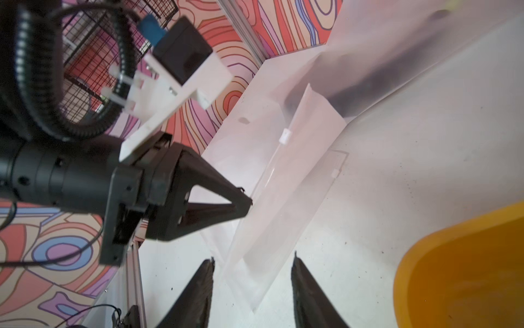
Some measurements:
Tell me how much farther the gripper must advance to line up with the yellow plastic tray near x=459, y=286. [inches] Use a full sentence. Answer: Counting only the direction the gripper points, the yellow plastic tray near x=459, y=286 is ahead of the jaw tips by 1.2 inches.
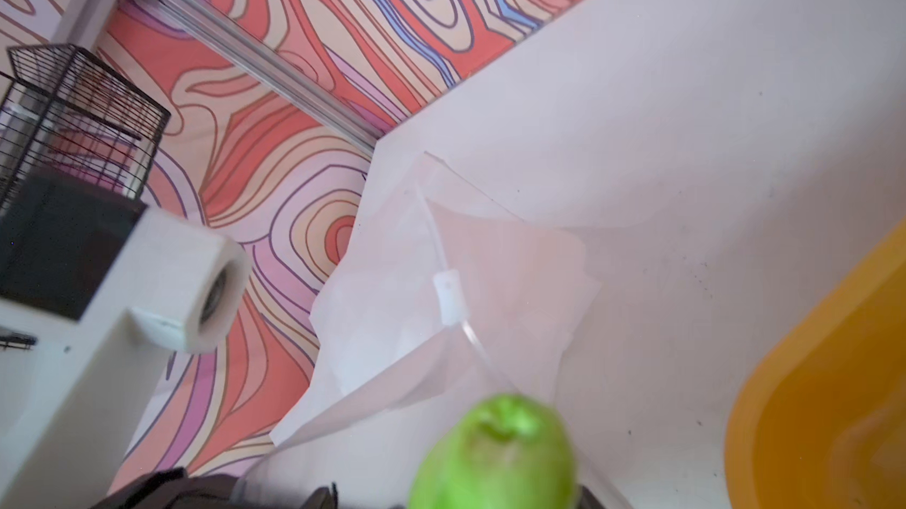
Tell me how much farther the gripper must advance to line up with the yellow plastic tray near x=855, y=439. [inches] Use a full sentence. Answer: Counting only the direction the gripper points, the yellow plastic tray near x=855, y=439 is ahead of the jaw tips by 1.8 inches.
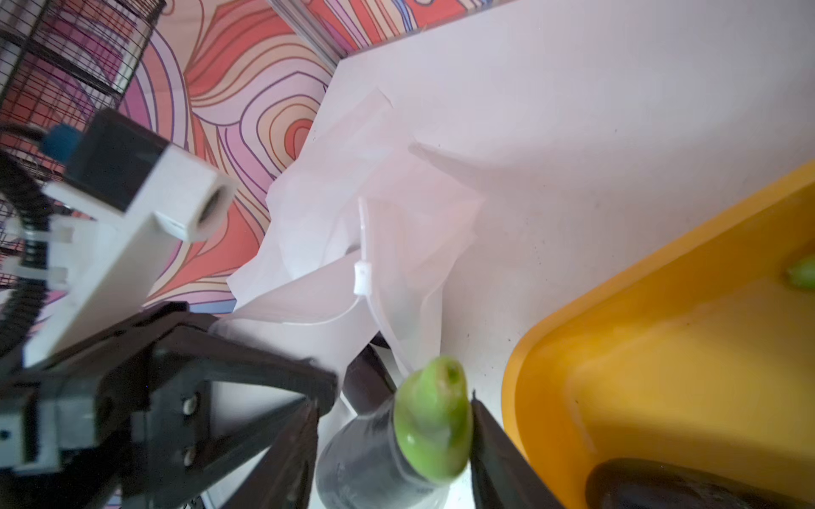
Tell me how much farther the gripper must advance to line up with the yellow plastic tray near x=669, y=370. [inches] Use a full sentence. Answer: Counting only the direction the gripper points, the yellow plastic tray near x=669, y=370 is ahead of the jaw tips by 2.6 inches.
